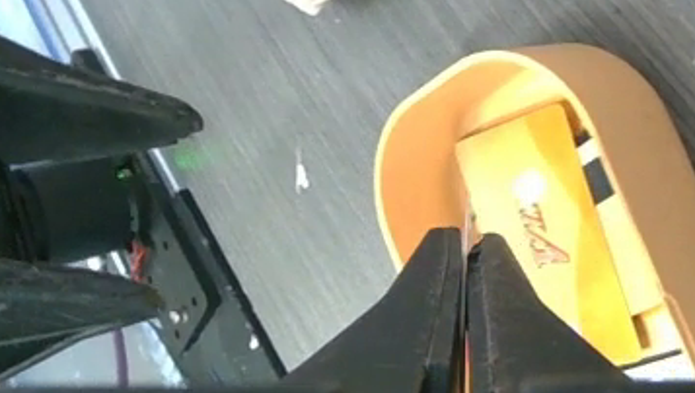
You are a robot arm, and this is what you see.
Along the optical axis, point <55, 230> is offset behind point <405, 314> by 39.7 cm.
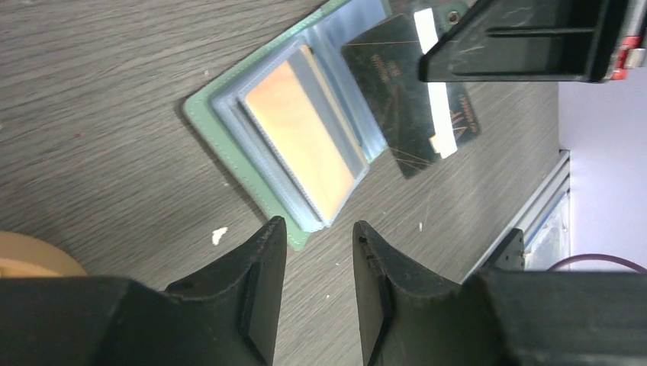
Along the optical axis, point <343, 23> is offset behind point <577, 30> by 4.4 cm.
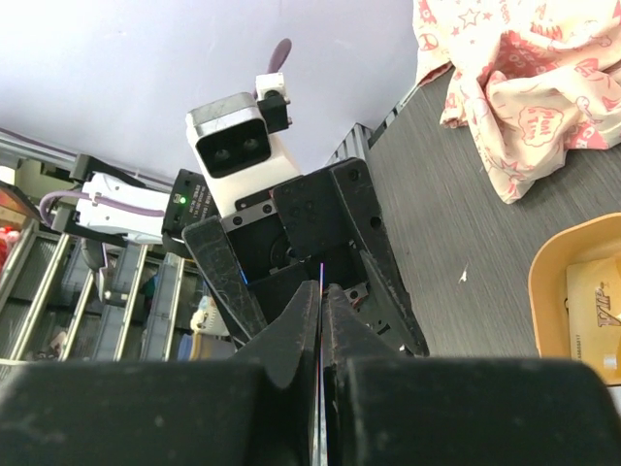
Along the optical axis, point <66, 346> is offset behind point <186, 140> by 275.7 cm.
